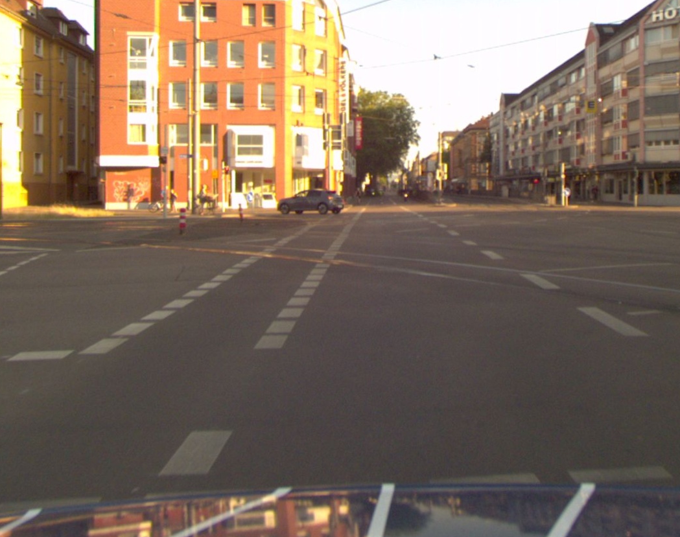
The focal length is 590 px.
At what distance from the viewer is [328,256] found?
544 inches

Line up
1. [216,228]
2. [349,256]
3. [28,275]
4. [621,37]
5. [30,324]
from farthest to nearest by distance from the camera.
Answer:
1. [621,37]
2. [216,228]
3. [349,256]
4. [28,275]
5. [30,324]

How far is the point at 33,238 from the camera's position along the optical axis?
63.7 ft

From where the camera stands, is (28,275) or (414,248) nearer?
(28,275)

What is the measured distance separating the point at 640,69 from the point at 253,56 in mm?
34154

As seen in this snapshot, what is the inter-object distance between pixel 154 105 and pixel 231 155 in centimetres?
683

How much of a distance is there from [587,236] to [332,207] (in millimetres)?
17602

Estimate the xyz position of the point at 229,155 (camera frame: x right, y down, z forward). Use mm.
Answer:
(-8323, -8856, 45800)

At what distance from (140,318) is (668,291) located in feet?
25.1

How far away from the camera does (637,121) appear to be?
51.0 metres

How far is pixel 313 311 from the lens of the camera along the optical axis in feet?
26.0

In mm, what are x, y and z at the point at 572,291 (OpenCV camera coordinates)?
(3641, 345, 9020)

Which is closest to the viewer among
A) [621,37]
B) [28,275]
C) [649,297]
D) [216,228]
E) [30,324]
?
[30,324]

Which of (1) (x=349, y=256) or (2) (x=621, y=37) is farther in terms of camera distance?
(2) (x=621, y=37)

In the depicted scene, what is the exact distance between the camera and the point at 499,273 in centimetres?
1098

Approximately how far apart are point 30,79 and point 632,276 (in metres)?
51.0

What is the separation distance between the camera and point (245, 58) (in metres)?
49.1

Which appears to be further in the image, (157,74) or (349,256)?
(157,74)

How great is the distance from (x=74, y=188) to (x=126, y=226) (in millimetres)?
38480

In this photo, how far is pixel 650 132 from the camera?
159 feet

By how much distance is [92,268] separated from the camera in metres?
12.4

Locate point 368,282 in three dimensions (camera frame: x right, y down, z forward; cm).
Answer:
(53, 20, 1017)

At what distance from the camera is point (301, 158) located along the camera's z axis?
152ft
